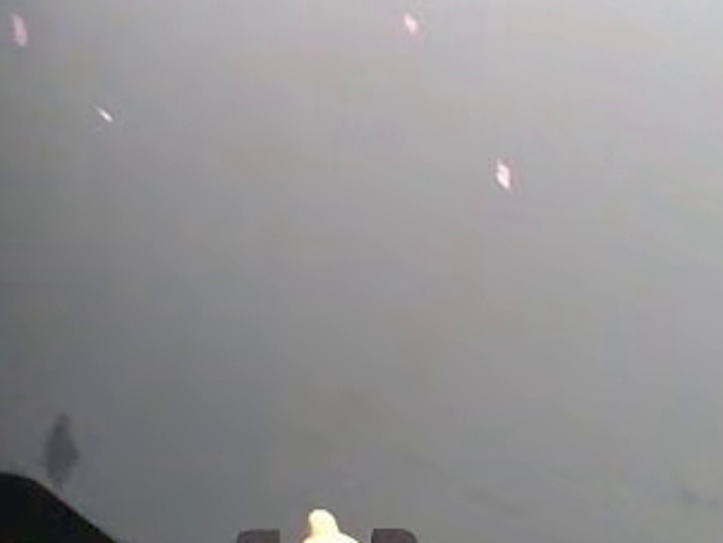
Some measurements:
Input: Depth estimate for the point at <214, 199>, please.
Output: 70.6 centimeters
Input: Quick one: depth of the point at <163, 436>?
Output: 76.7 centimeters
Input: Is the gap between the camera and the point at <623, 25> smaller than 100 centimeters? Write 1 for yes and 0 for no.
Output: 1
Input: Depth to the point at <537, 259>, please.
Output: 50.8 centimeters
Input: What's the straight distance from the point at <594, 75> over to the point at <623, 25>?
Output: 2.7 centimeters
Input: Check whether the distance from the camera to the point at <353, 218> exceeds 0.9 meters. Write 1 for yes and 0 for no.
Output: 0
